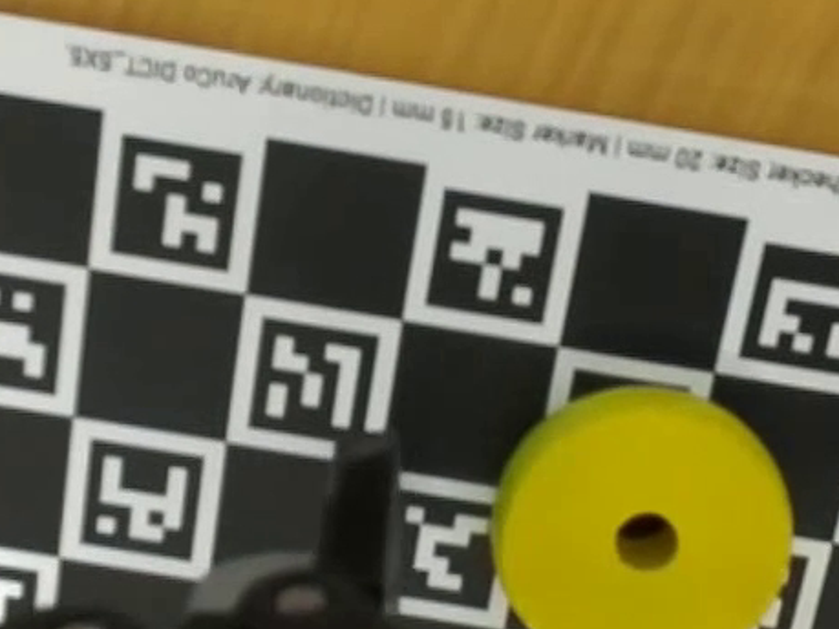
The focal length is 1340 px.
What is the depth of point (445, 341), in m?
0.17
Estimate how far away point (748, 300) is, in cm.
16.5
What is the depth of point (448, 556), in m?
0.18
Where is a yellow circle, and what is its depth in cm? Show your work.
Location: (642, 512)
Endpoints: (492, 531), (790, 531)
Size in the image = 790 - 492 = 298 px
True size ≈ 3.6 cm
Distance = focal length * true size / size in the image = 1340 * 3.6 / 298 = 16.2 cm
